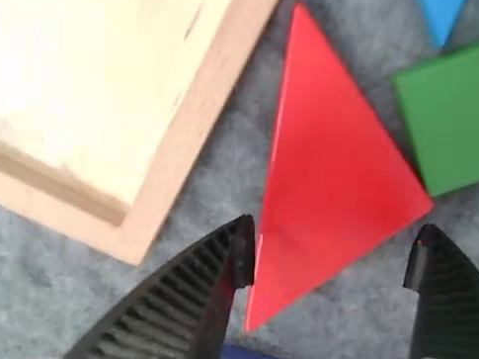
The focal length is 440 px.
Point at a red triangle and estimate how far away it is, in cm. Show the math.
Location: (343, 190)
Endpoints: (268, 166), (423, 190)
Apparent size = sqrt((423 - 268)**2 + (190 - 166)**2) = 157 px
Actual size ~ 4.3 cm
Distance from the camera = focal length * actual size / apparent size = 440 * 4.3 / 157 = 12.1 cm
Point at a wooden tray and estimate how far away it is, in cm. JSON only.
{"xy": [111, 35], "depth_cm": 11.8}
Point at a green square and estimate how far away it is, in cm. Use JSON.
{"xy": [472, 104], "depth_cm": 11.8}
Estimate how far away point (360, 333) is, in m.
0.151
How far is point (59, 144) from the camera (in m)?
0.127
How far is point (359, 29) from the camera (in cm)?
12.0
